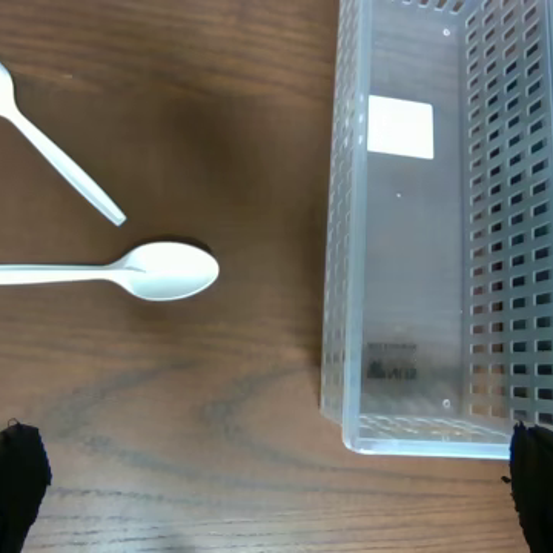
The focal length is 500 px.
Question: From the camera's own point of view, is the white perforated container seen at <447, 332> toward its left or right?
Answer: right

Question: If the left and right halves of the photo were swapped, would the part of the white perforated container seen at <447, 332> end up in the right half?
Answer: no

